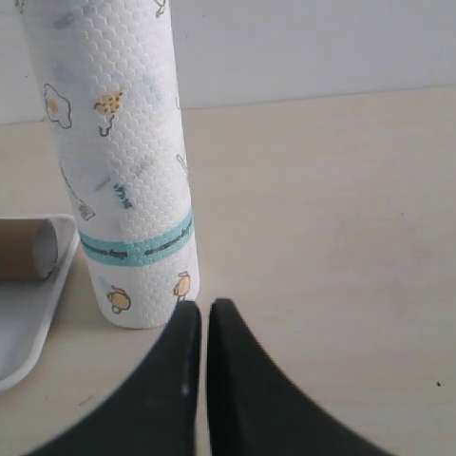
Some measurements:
<question>Hey, the gripper's getting a bit close to the roll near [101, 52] — which way should it scoot sideways to line up?</question>
<answer>Left</answer>
<question>Would a 7 cm forward shift leave the gripper's fingertips short of the roll?</question>
<answer>Yes</answer>
